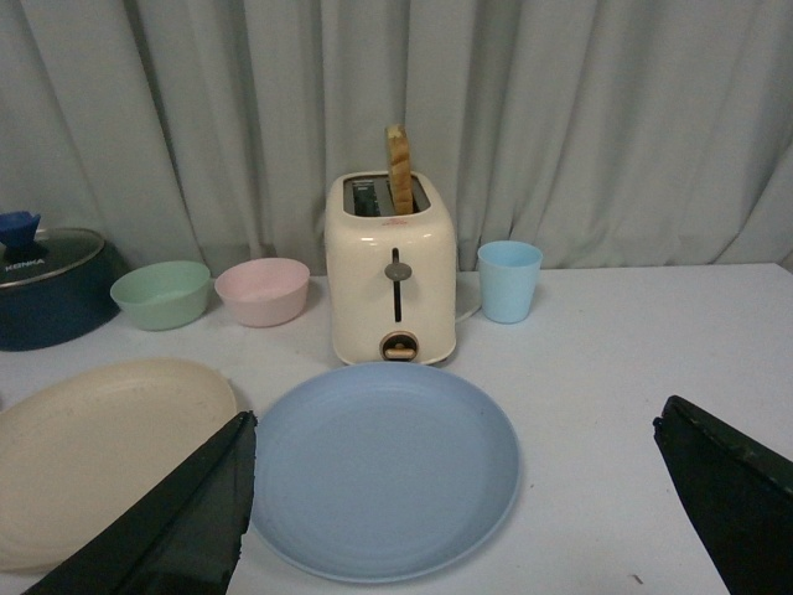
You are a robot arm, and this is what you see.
Input: Left/right offset of the blue plate seen at (x=385, y=469) with respect to the end effector?
Output: 18 mm left
Input: How much further along its pointing direction must the tool tip go to reach the level of the blue plate seen at (x=385, y=469)?
Output: around 212 mm
Input: How far up or down in the gripper frame must the TCP shift to be aligned with the blue plate seen at (x=385, y=469)?
Output: 257 mm down
